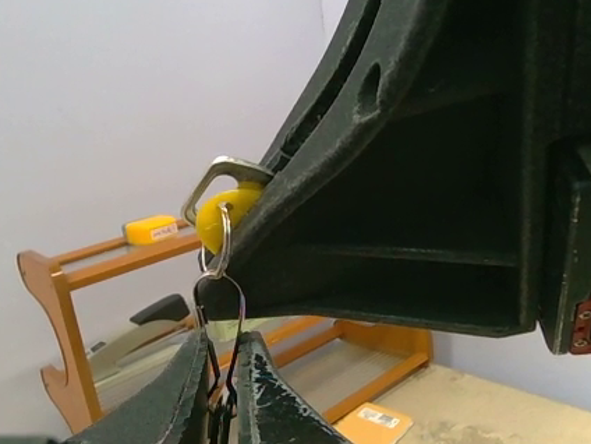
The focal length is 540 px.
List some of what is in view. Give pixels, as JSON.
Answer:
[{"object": "thin wire keyring", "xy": [239, 312]}]

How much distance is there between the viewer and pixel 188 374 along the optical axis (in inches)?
4.12

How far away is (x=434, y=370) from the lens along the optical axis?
0.789 meters

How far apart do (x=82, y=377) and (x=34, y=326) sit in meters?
0.209

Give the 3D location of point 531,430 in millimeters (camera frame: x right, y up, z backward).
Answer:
(272, -241, -630)

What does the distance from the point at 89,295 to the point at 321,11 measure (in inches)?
22.12

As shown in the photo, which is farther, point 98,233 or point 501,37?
point 98,233

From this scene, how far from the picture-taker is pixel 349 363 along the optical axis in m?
0.837

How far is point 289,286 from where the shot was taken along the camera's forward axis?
0.133m

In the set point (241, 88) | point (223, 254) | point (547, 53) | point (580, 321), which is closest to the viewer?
point (547, 53)

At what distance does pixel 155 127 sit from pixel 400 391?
485 mm

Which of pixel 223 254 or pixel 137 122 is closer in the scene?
pixel 223 254

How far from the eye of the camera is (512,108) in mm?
86

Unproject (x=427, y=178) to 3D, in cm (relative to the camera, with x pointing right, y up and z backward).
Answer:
(2.6, 0.8, -10.9)

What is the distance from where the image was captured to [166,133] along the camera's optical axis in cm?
71.4

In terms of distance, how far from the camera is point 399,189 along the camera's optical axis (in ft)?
0.362

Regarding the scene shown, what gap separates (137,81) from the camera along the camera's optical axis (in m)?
0.683
